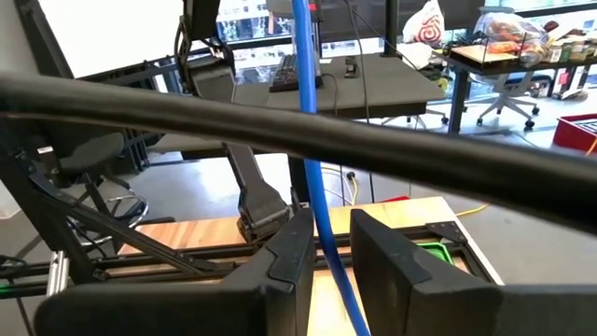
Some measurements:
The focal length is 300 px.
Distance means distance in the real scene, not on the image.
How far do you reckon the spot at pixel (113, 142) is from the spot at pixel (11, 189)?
roughly 1.35 meters
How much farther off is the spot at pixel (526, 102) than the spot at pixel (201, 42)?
roughly 2.41 meters
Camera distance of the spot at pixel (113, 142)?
roughly 1.66 meters
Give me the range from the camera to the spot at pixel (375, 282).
roughly 0.08 meters
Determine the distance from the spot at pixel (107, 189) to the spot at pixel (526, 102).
roughly 3.77 meters
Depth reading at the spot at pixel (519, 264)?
roughly 1.45 meters
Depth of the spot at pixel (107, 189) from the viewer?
roughly 2.31 meters
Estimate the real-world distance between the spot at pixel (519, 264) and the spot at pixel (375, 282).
roughly 1.77 meters
